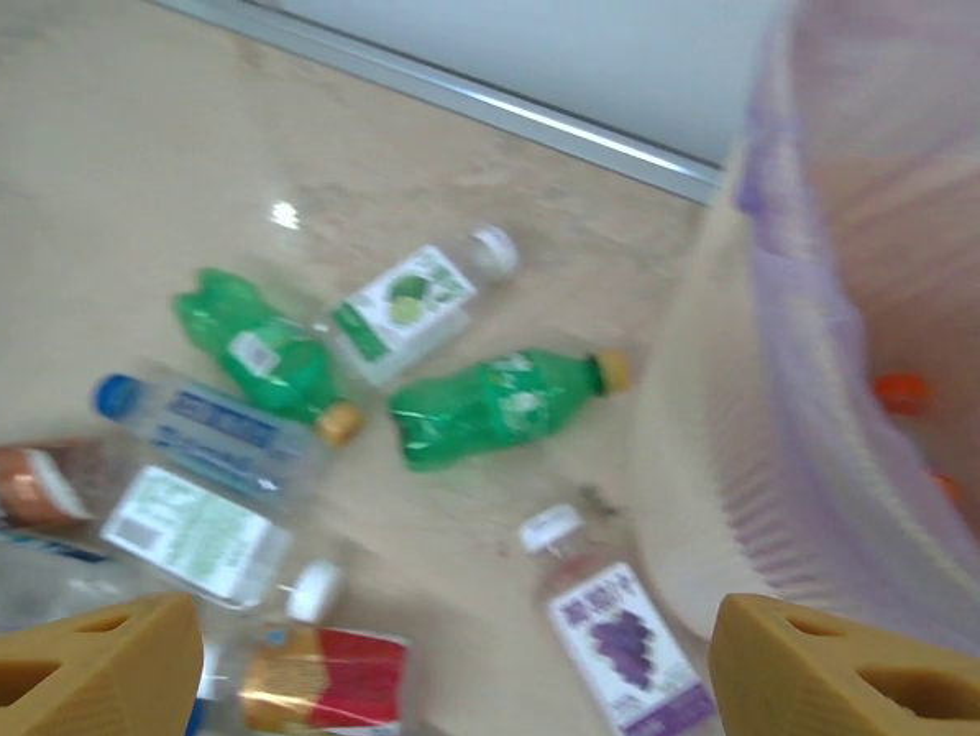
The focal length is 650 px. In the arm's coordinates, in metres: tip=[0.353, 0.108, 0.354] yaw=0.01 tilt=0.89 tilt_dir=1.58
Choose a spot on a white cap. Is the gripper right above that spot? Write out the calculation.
White cap: pixel (562, 518)
Going straight down, the gripper lands at: (456, 667)
Error right in the image ≈ 0.065 m
Error up in the image ≈ 0.084 m
Image right, in the arm's axes = (cos(yaw), sin(yaw)) = (cos(0.01), sin(0.01)) = (1.000, 0.010)
Image up, in the arm's axes = (-sin(yaw), cos(yaw)) = (-0.010, 1.000)
Move = error right × image right + error up × image up = 0.065 × (1.000, 0.010) + 0.084 × (-0.010, 1.000) = (0.064, 0.085) m
New position = tip + move = (0.353, 0.108) + (0.064, 0.085) = (0.417, 0.193) m
Length of the move = √(0.064² + 0.085²) = 0.106 m
Lined up (within 0.02 m)? 0.106 ≥ 0.02, so no
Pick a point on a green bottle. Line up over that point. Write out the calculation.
Green bottle: pixel (508, 401)
Going straight down, the gripper lands at: (456, 667)
Error right in the image ≈ 0.032 m
Error up in the image ≈ 0.154 m
Image right, in the arm's axes = (cos(yaw), sin(yaw)) = (cos(0.01), sin(0.01)) = (1.000, 0.010)
Image up, in the arm's axes = (-sin(yaw), cos(yaw)) = (-0.010, 1.000)
Move = error right × image right + error up × image up = 0.032 × (1.000, 0.010) + 0.154 × (-0.010, 1.000) = (0.030, 0.154) m
New position = tip + move = (0.353, 0.108) + (0.030, 0.154) = (0.383, 0.262) m
Length of the move = √(0.030² + 0.154²) = 0.157 m
Already lined up (within 0.02 m)? 0.157 ≥ 0.02, so no
